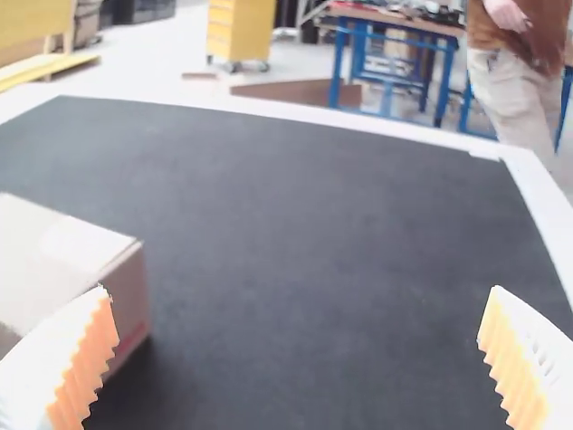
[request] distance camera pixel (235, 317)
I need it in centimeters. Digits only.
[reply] 42.9
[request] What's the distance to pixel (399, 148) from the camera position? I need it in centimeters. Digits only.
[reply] 89.5
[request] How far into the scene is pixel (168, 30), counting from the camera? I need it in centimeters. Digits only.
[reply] 742.3
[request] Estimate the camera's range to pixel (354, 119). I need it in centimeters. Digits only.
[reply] 103.9
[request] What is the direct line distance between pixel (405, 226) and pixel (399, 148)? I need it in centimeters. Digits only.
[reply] 32.0
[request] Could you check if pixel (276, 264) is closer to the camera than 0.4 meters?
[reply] nope
